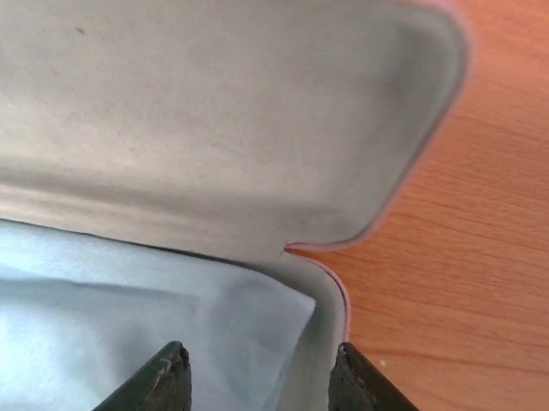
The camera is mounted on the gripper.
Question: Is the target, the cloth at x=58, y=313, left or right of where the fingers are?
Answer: Left.

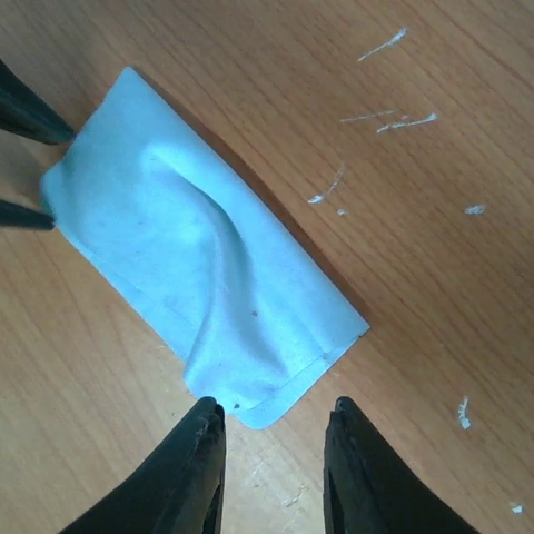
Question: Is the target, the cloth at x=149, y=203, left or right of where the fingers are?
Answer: Left.

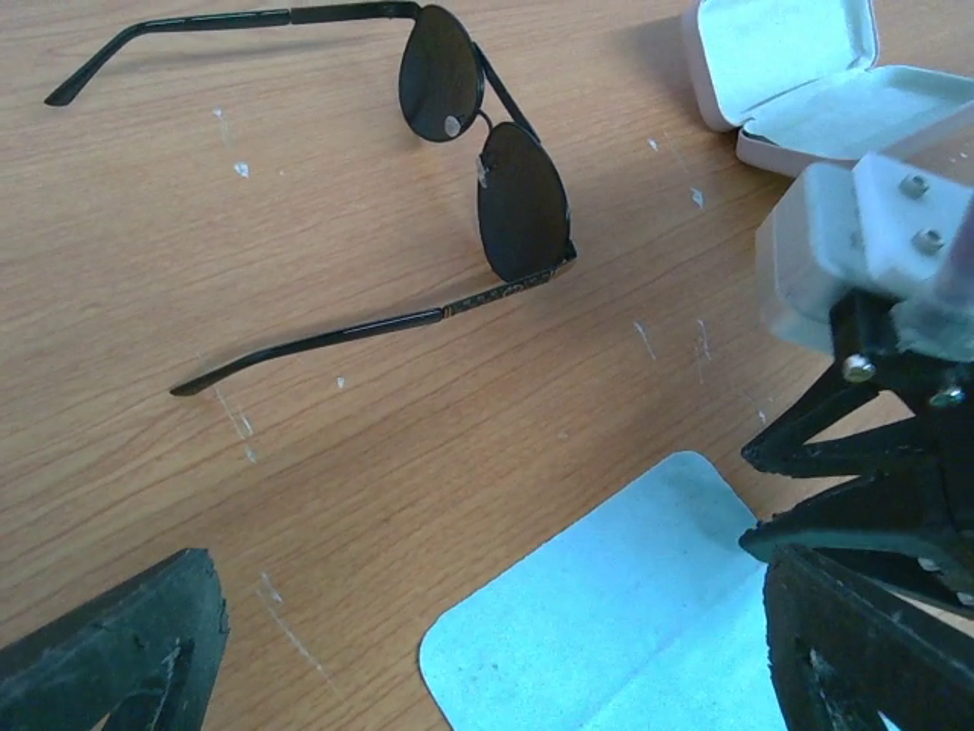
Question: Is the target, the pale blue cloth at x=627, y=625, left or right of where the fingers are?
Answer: Right.

